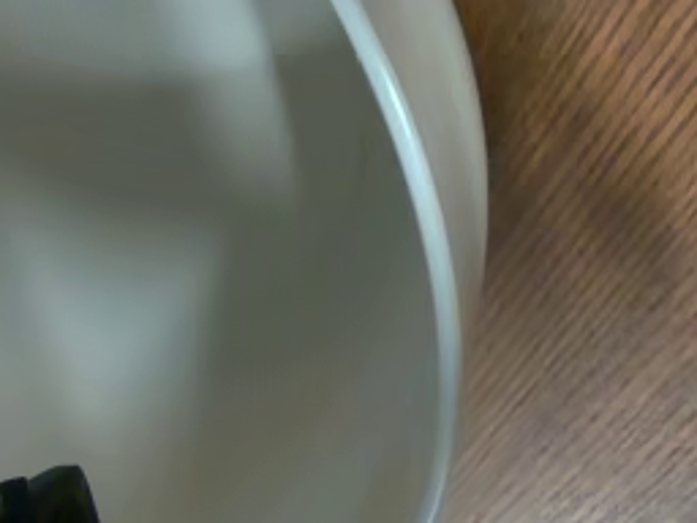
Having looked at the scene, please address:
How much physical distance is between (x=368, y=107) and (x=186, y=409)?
0.265 ft

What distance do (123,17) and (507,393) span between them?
0.102 m

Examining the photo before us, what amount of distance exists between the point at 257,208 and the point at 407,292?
0.111 feet

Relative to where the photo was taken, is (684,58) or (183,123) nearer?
(684,58)

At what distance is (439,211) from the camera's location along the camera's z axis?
0.273 ft

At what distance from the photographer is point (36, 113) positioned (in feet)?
0.622

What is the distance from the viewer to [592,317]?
161 millimetres

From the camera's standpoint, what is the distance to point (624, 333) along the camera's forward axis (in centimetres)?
16.0

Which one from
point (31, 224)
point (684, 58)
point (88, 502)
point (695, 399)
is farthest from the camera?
point (31, 224)

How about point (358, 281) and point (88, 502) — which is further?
point (358, 281)

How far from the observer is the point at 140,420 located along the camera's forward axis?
19.9 cm

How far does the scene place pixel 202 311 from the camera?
0.200 metres

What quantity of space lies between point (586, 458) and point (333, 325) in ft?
0.192

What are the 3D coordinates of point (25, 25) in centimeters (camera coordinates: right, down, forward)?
(-6.0, -4.5, 17.9)

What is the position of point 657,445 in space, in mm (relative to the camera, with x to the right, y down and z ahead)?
(61, 37, 170)

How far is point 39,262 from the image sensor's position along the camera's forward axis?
0.207 m

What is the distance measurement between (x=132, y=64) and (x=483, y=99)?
68 millimetres

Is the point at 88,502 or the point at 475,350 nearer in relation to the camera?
the point at 88,502

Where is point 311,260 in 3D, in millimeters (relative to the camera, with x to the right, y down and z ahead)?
(-6, 0, 181)

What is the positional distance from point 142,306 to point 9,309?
27 mm

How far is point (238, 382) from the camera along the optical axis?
0.649 ft

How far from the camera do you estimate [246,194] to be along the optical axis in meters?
0.179

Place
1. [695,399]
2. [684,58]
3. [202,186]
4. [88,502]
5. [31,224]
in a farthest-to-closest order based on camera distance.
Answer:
1. [31,224]
2. [202,186]
3. [695,399]
4. [684,58]
5. [88,502]
